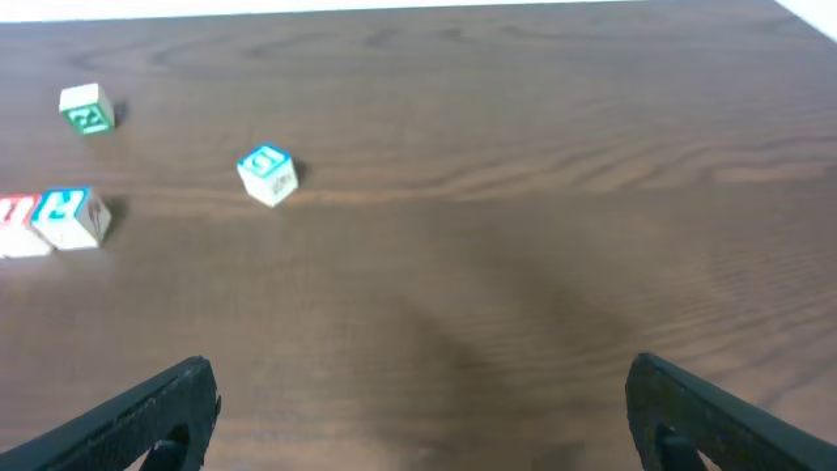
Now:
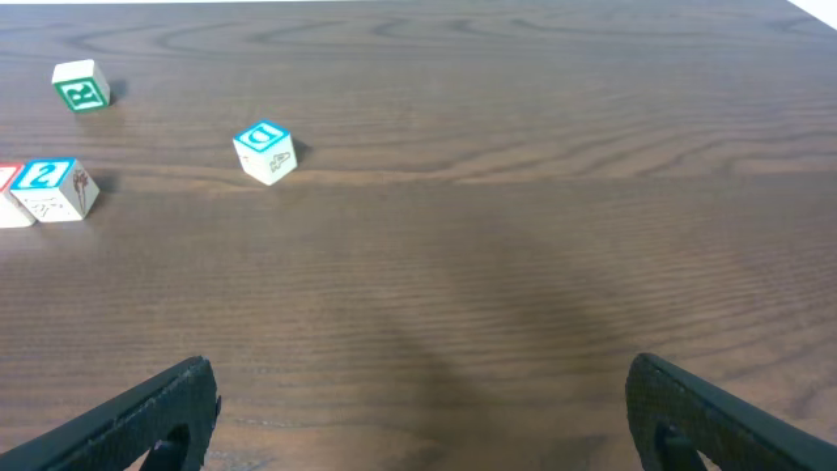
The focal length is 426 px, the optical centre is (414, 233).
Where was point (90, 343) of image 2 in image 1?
[115, 365]
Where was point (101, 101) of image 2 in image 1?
[107, 124]
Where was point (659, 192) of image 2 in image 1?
[643, 204]
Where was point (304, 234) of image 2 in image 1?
[308, 254]
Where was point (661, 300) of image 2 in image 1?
[642, 310]
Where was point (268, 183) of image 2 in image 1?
[272, 205]
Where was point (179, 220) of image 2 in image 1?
[190, 243]
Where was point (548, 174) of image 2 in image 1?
[538, 188]
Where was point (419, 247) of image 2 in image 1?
[416, 265]
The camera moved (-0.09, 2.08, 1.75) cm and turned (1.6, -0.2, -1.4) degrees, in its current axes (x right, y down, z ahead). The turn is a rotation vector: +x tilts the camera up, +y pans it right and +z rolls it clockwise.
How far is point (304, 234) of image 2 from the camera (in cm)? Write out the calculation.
In image 1: (308, 254)
Lens distortion: small
Without the rotation = (308, 254) rotated by (-1.6, 0.2, 1.4) degrees = (309, 263)
Parallax in y = 263 - 234 = 29 px
Pixels from centre = 263 - 233 = 30 px
Depth = (focal length · move down - pixels from centre · move ahead) / parallax = (426 · 2.08 - 30 · 1.75) / 29 = (886.08 - 52.5) / 29 = 833.58 / 29 = 28.7 cm
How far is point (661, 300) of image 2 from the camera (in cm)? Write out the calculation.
In image 1: (642, 310)
Lens distortion: small
Without the rotation = (642, 310) rotated by (-1.6, 0.2, 1.4) degrees = (643, 328)
Parallax in y = 328 - 300 = 28 px
Pixels from centre = 328 - 233 = 95 px
Depth = (focal length · move down - pixels from centre · move ahead) / parallax = (426 · 2.08 - 95 · 1.75) / 28 = (886.08 - 166.25) / 28 = 719.83 / 28 = 25.7 cm
